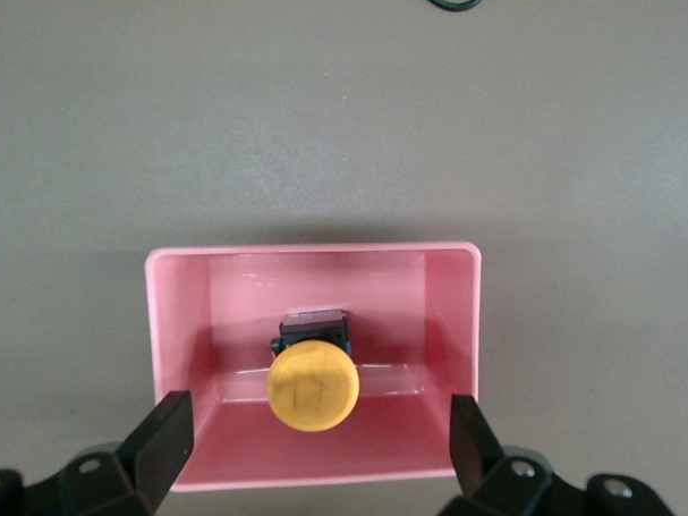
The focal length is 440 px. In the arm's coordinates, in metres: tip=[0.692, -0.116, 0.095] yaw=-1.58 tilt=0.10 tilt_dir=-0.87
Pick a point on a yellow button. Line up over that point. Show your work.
Yellow button: at (314, 383)
Where the gripper would land: (324, 386)
Error right in the picture: about -0.004 m
Error up in the picture: about 0.001 m
Picture right, in the arm's axes = (cos(yaw), sin(yaw)) = (cos(-1.58), sin(-1.58)) = (-0.009, -1.000)
Picture up, in the arm's axes = (-sin(yaw), cos(yaw)) = (1.000, -0.009)
Move = error right * picture right + error up * picture up = -0.004 * (-0.009, -1.000) + 0.001 * (1.000, -0.009) = (0.001, 0.004) m
Goal = tip + move = (0.692, -0.116) + (0.001, 0.004) = (0.693, -0.112) m
Length of the move = sqrt(0.001^2 + 0.004^2) = 0.004 m
Lined up to begin with (within 0.02 m)? 0.004 < 0.02, so yes
